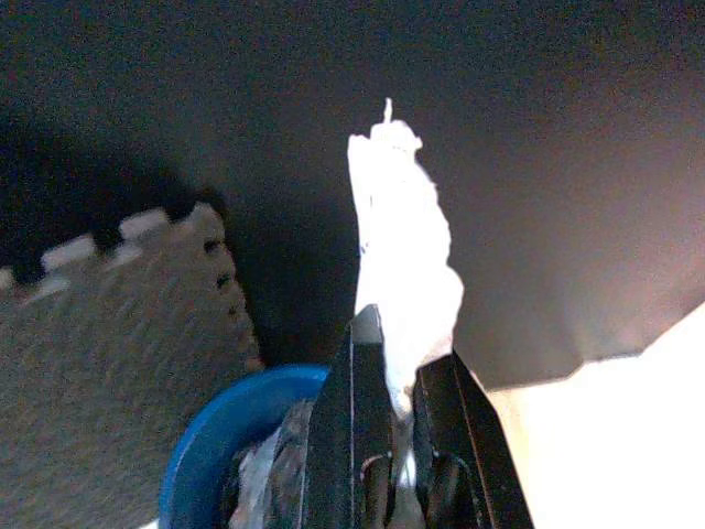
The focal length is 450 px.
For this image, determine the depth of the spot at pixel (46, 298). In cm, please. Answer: Close to 30.2 centimeters.
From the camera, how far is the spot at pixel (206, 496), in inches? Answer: Roughly 20.4 inches.
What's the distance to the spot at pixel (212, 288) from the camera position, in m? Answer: Looks like 0.388 meters.
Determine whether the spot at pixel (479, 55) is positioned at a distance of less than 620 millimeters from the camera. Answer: yes
